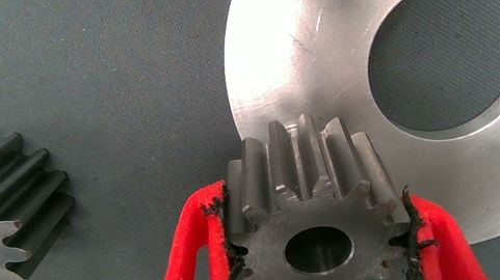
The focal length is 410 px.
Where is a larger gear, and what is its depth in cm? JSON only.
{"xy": [315, 217], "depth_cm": 8.2}
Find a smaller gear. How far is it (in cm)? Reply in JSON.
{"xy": [1, 210], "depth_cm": 11.6}
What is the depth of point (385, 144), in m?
0.135
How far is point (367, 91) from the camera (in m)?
0.130
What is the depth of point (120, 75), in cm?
13.1
